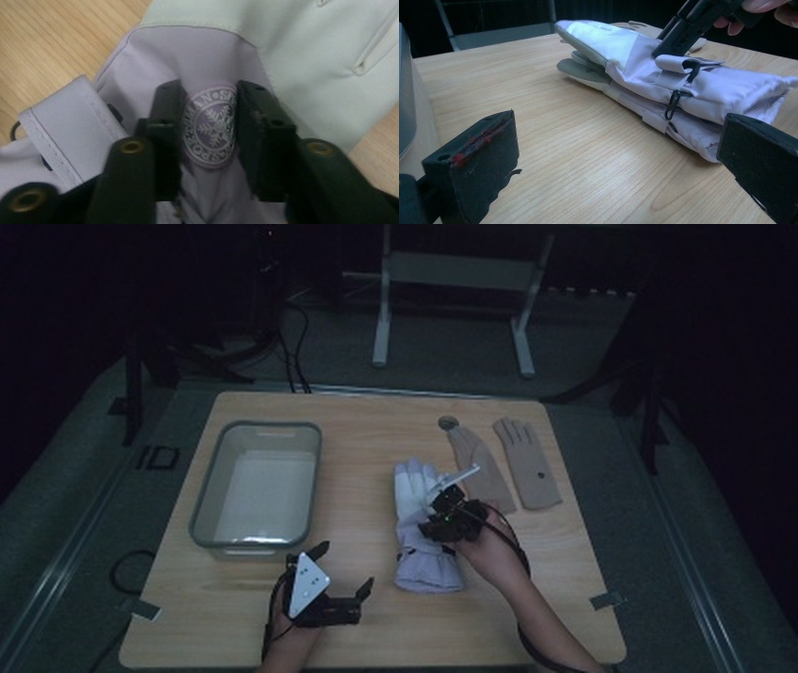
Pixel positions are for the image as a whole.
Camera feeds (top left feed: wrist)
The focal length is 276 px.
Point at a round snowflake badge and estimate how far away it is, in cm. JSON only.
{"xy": [212, 127], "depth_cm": 9.5}
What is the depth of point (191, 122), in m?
0.097
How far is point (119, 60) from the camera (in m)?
0.114
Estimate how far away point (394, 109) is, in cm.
15.7
